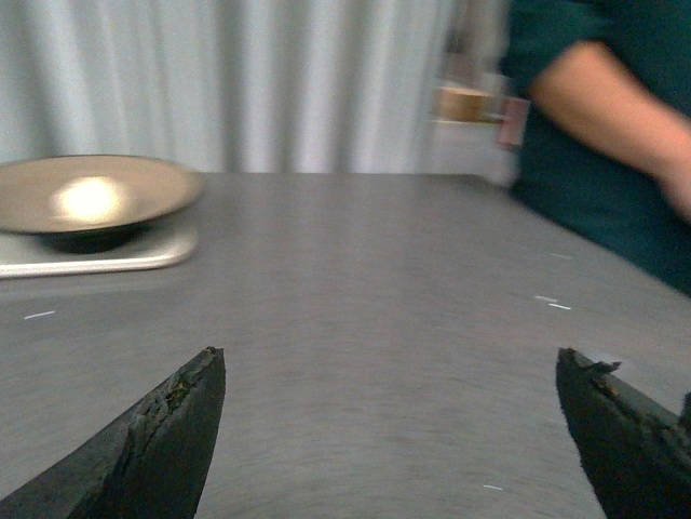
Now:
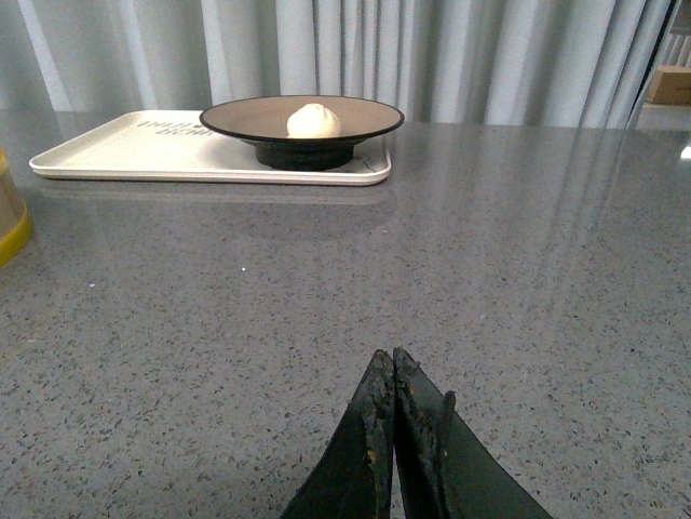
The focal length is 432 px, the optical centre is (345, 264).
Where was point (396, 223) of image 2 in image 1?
[203, 313]
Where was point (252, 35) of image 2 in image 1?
[18, 80]
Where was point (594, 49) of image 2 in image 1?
[382, 105]
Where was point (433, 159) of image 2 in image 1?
[244, 221]
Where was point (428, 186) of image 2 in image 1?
[237, 258]
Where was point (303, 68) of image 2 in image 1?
[92, 120]
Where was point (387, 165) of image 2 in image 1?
[192, 239]
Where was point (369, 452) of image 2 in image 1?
on the gripper
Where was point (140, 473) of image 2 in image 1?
out of view
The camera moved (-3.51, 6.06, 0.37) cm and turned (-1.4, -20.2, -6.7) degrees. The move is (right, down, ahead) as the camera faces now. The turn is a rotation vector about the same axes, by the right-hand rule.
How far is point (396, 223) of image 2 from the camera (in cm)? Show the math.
In image 1: (203, 313)
Lens distortion: small
With the camera's turn undone = (203, 313) rotated by (1.4, 20.2, 6.7) degrees = (356, 293)
Disparity in y = 293 - 223 = 70 px
Pixels from centre = 293 - 264 = 29 px
Depth = (focal length * move down - pixels from centre * move ahead) / disparity = (432 * 6.06 - 29 * 0.37) / 70 = (2617.92 - 10.73) / 70 = 2607.19 / 70 = 37.2 cm
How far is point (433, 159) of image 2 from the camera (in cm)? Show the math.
In image 1: (244, 221)
Lens distortion: small
With the camera's turn undone = (244, 221) rotated by (1.4, 20.2, 6.7) degrees = (404, 209)
Disparity in y = 209 - 159 = 50 px
Pixels from centre = 209 - 264 = -55 px
Depth = (focal length * move down - pixels from centre * move ahead) / disparity = (432 * 6.06 - (-55) * 0.37) / 50 = (2617.92 - (-20.35)) / 50 = 2638.27 / 50 = 52.8 cm
